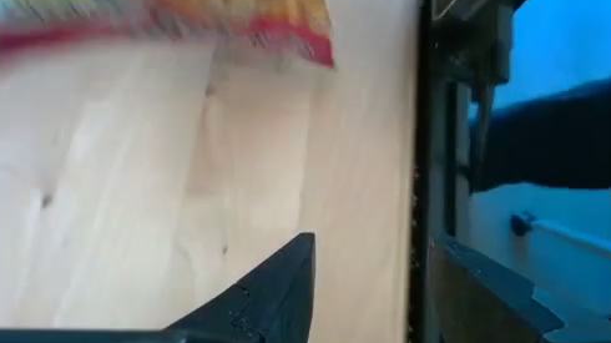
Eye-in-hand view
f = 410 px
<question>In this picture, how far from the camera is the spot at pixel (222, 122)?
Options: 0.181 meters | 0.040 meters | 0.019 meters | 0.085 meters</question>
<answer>0.181 meters</answer>
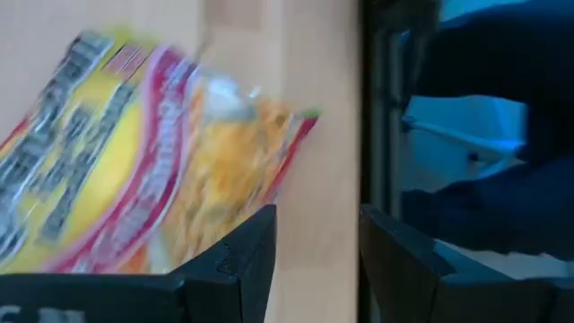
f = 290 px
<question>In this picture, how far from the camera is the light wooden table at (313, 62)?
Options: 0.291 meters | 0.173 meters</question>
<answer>0.173 meters</answer>
